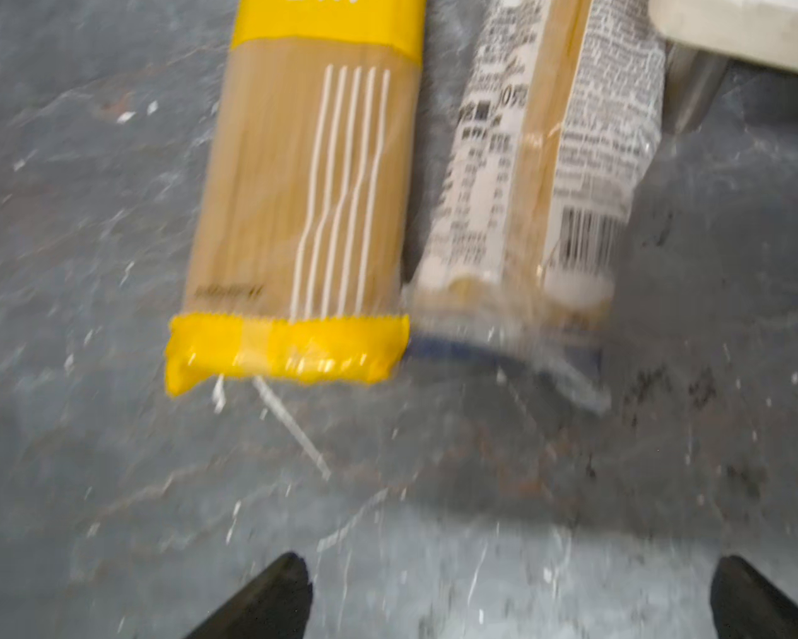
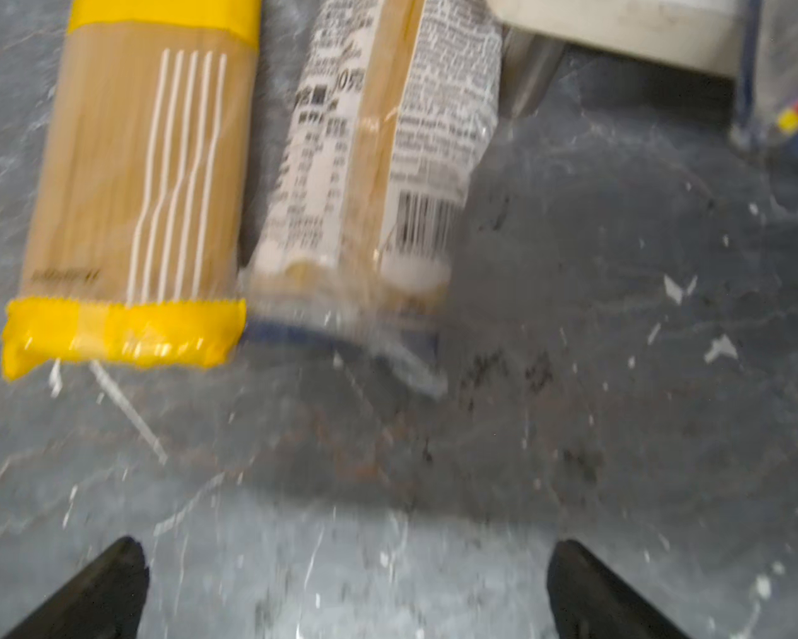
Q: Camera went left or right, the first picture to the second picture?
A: right
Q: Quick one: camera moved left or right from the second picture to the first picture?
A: left
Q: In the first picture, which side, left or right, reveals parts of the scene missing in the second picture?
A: left
